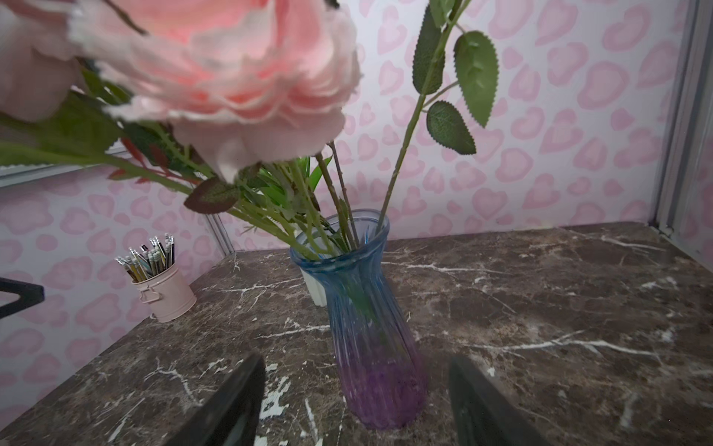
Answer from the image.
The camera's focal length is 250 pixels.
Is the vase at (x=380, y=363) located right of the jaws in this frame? Yes
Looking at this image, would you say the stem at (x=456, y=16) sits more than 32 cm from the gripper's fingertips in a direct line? No
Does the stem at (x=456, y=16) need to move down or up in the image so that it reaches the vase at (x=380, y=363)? Down
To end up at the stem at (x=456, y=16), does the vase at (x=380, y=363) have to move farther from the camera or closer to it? Closer
